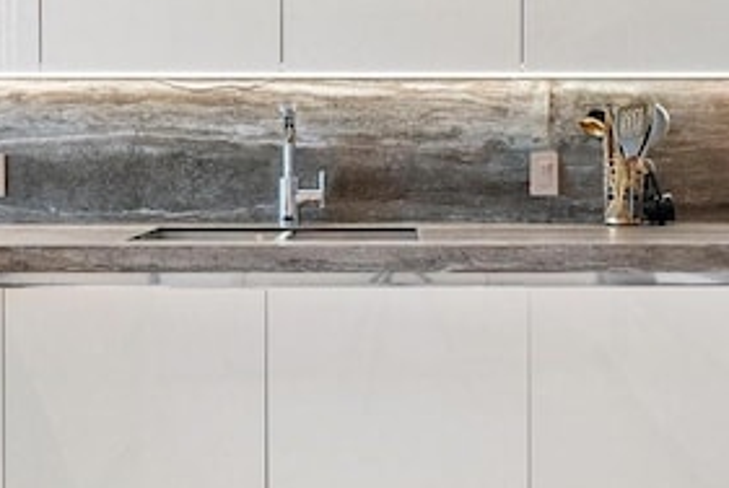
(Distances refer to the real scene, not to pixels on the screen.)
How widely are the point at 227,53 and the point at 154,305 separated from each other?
2.12ft

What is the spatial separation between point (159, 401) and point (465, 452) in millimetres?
628

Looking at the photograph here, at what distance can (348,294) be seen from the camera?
2.13 m

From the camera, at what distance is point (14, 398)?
2.16 metres

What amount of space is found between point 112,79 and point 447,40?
900 mm

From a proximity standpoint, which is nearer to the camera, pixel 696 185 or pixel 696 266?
pixel 696 266

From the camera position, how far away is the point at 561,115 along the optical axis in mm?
2706

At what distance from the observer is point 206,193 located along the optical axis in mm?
2748

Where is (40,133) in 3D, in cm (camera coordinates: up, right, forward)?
(29, -84, 274)

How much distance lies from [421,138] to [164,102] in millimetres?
678

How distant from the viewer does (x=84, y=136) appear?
274 cm

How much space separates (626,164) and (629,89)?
29 cm

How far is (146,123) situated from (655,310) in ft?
4.56

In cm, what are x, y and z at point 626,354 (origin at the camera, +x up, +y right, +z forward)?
(-22, 53, 212)

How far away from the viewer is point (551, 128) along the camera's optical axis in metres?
2.71

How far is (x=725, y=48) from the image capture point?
2.39 metres

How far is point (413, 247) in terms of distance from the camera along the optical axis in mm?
2111

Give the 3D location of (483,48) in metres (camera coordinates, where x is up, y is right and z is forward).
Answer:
(0.46, 0.28, 2.41)

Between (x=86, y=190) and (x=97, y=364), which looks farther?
(x=86, y=190)

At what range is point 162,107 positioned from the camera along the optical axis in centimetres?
274

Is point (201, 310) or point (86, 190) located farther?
point (86, 190)
